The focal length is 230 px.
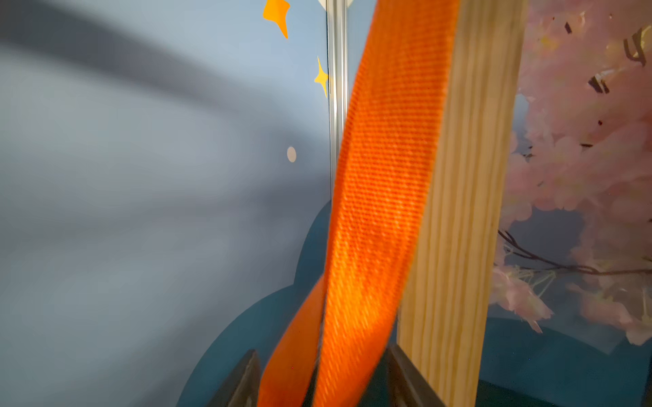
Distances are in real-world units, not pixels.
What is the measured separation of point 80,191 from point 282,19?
12.80 inches

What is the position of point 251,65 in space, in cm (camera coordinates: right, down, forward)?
(-9.1, -18.2, 29.2)

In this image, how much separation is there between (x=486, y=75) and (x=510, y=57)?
10mm

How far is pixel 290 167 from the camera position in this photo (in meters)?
0.382

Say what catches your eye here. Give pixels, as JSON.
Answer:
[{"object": "strap", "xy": [381, 176]}]

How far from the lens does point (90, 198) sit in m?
0.168

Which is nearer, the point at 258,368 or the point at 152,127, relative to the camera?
the point at 258,368

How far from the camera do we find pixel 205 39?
0.237 metres

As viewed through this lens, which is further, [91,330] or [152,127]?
[152,127]

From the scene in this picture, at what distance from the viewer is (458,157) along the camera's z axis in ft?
0.368

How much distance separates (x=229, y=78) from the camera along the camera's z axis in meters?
0.266

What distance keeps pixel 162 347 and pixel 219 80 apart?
10.50 inches

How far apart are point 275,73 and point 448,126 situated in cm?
30.1

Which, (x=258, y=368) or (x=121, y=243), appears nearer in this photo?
(x=258, y=368)

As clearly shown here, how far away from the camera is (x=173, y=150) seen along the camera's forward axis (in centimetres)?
21.8

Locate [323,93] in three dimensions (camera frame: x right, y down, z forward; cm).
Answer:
(0.3, -23.2, 45.5)

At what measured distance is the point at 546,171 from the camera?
0.671 ft

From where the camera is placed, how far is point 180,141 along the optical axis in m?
0.223
